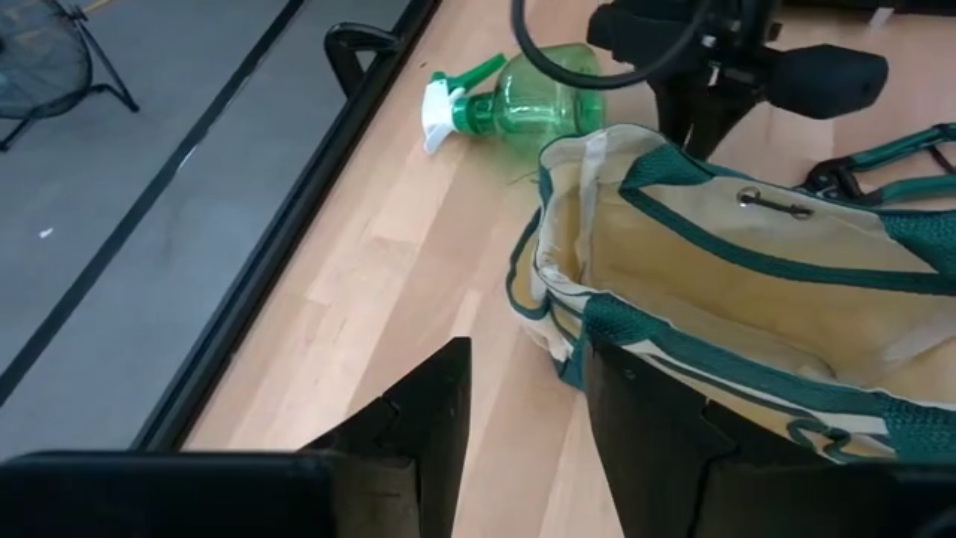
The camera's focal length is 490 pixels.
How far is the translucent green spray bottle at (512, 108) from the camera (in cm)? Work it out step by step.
Real size: about 6.1 cm
Edges: (511, 60), (514, 145)
Size in the image = sqrt((514 - 511)^2 + (145 - 60)^2) = 85 px
Depth = focal length * real size / size in the image = 490 * 6.1 / 85 = 35.2 cm
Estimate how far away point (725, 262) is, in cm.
26.2
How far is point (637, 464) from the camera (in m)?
0.078
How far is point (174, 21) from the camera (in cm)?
207.3
